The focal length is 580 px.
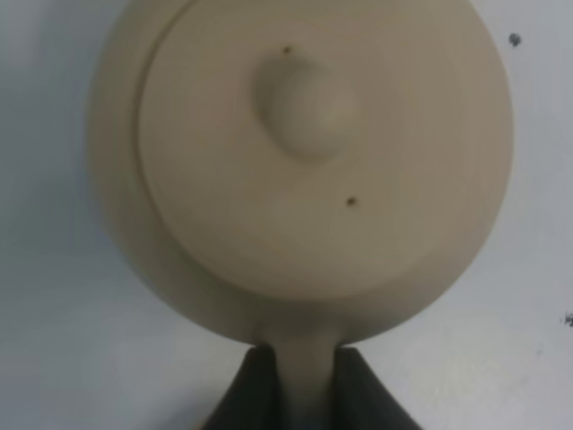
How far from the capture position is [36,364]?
0.189 metres

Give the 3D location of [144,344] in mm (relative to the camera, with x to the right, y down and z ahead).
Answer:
(-46, 42, 192)

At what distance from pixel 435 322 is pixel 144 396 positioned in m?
0.100

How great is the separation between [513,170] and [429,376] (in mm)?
76

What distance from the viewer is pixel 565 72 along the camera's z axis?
19.7cm

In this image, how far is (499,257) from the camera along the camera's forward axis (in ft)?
0.656

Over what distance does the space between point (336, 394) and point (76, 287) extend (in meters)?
0.115

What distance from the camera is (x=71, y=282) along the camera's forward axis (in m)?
0.188

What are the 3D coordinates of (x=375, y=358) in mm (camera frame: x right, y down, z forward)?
(30, 49, 199)

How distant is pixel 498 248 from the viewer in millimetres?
200

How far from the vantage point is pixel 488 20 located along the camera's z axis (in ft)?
0.635

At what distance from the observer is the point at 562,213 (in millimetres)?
201

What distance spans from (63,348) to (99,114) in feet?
0.249

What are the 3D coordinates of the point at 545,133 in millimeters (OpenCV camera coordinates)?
(87, -27, 198)

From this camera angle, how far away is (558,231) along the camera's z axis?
0.201 m

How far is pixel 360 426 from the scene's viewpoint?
0.088 meters

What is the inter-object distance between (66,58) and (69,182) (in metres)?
0.038
